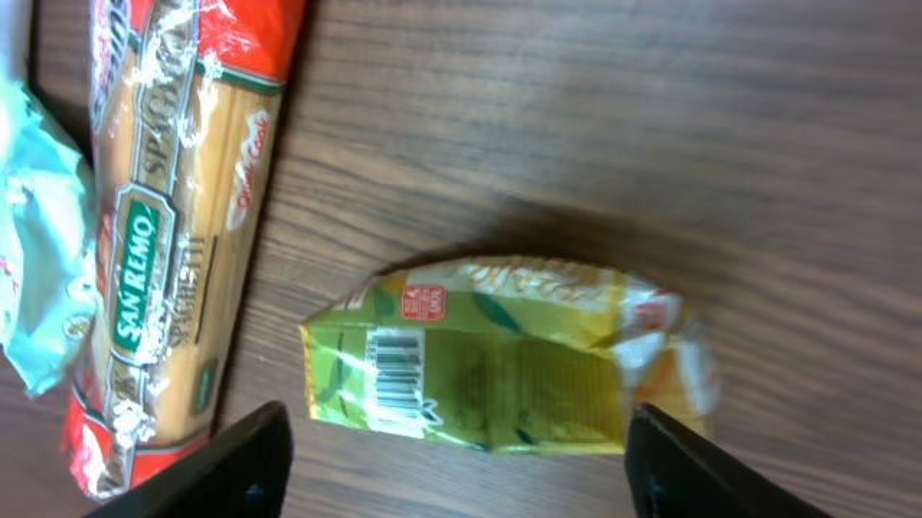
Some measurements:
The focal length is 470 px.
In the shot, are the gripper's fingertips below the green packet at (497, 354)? Yes.
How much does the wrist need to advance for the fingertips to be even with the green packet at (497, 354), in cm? 5.3 cm.
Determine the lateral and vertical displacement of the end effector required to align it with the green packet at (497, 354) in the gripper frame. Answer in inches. Right by 0.5 in; down by 0.8 in.
